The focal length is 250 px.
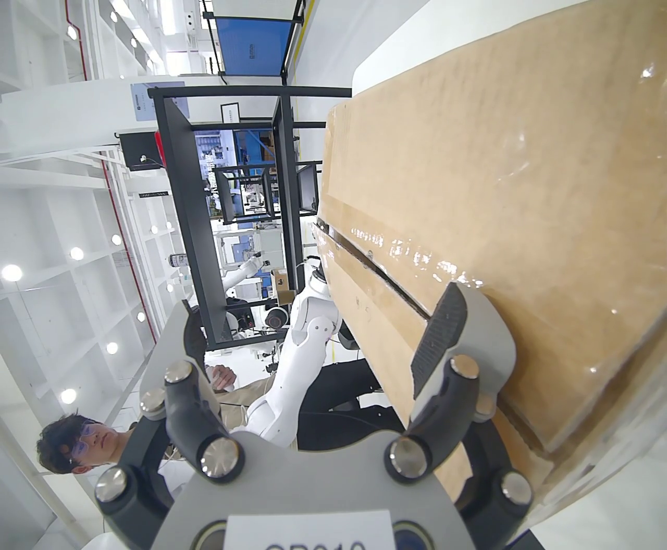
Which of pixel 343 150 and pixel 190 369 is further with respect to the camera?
pixel 343 150

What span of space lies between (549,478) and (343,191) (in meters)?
0.219

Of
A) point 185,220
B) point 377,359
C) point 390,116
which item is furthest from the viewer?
point 185,220

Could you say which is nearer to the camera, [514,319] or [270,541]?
[270,541]

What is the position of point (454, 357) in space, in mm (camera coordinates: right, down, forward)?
(36, 26, 71)

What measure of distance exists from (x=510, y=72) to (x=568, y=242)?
6.1cm

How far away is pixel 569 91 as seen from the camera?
6.4cm

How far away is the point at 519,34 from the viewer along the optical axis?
0.245 ft

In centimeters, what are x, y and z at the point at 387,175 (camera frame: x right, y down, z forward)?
(3.9, -5.9, 16.1)

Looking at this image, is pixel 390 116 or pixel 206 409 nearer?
pixel 206 409

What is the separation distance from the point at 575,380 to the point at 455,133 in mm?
100

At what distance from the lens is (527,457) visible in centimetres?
7.9

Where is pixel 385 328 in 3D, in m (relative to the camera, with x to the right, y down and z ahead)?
(0.043, 0.045, 0.187)

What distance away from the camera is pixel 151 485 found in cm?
6.4

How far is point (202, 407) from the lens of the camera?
0.065m

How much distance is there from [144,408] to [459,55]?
17.0 centimetres

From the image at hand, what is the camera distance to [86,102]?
2.702 metres

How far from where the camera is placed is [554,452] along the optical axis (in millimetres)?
73

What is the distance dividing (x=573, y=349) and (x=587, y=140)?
59 millimetres

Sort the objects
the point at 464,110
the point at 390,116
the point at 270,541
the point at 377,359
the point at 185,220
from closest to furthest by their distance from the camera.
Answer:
the point at 270,541
the point at 464,110
the point at 390,116
the point at 377,359
the point at 185,220

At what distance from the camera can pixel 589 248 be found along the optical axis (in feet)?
0.208

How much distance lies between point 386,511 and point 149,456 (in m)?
0.063

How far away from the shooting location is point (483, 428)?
73 millimetres
